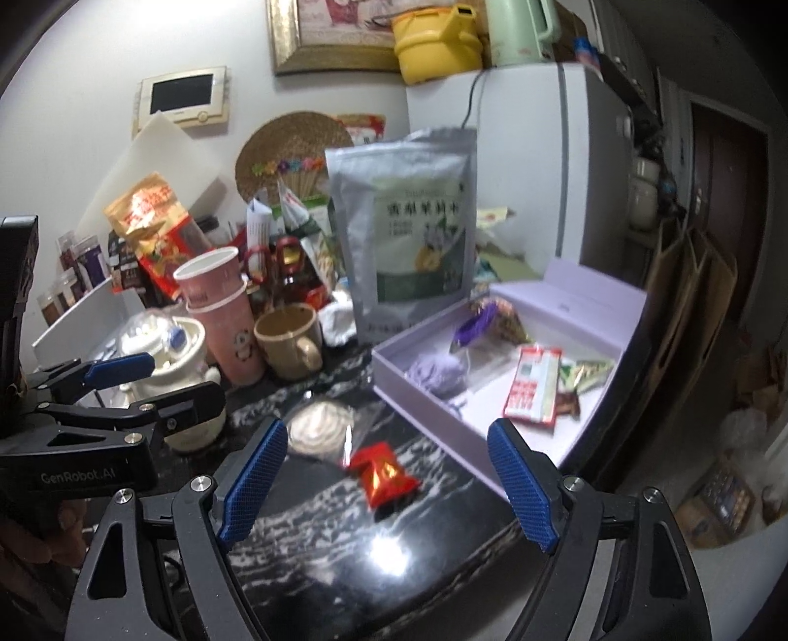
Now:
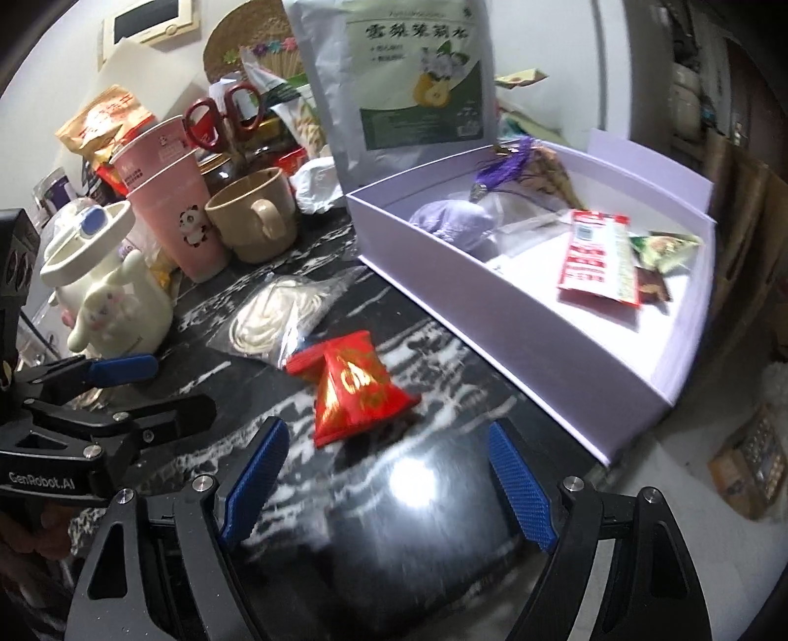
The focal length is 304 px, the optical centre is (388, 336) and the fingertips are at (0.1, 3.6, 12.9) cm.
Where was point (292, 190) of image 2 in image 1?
[320, 325]
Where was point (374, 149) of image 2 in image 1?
[383, 302]
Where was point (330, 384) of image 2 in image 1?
[375, 476]
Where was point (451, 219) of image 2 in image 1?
[437, 372]
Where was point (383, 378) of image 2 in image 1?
[401, 471]
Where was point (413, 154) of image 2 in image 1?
[410, 306]
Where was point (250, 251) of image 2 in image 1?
[288, 371]
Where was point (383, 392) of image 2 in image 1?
[403, 478]
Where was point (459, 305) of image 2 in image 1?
[442, 431]
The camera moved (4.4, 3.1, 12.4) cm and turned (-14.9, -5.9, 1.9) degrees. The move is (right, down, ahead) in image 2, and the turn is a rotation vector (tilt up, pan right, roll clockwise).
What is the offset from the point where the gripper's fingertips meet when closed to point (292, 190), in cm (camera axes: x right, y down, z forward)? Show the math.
In image 1: (320, 325)
Lens distortion: too large to triangulate
Depth by eye ≈ 27.3 cm
Right of the camera ≈ -9.7 cm
Down from the camera ≈ -14.8 cm
From the fingertips = (right, down, depth) − fingertips = (-9.7, -14.8, 27.3) − (0.1, 3.6, 12.9) = (-9.8, -18.4, 14.4) cm
Between the fingers? no
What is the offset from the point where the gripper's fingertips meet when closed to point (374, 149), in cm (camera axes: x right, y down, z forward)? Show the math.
In image 1: (383, 302)
Lens distortion: too large to triangulate
Depth by eye ≈ 24.8 cm
Right of the camera ≈ -1.3 cm
Down from the camera ≈ -17.7 cm
From the fingertips = (right, down, depth) − fingertips = (-1.3, -17.7, 24.8) − (0.1, 3.6, 12.9) = (-1.4, -21.3, 11.9) cm
Between the fingers? no
